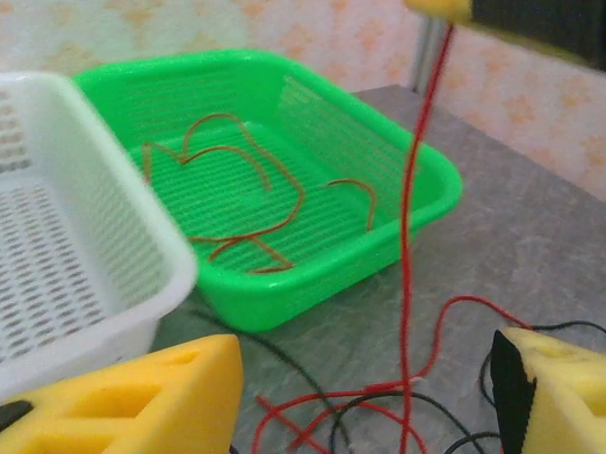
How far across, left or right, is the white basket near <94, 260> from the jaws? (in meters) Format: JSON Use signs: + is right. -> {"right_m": -0.230}
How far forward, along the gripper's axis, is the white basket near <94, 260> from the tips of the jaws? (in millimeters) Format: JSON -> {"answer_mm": 244}
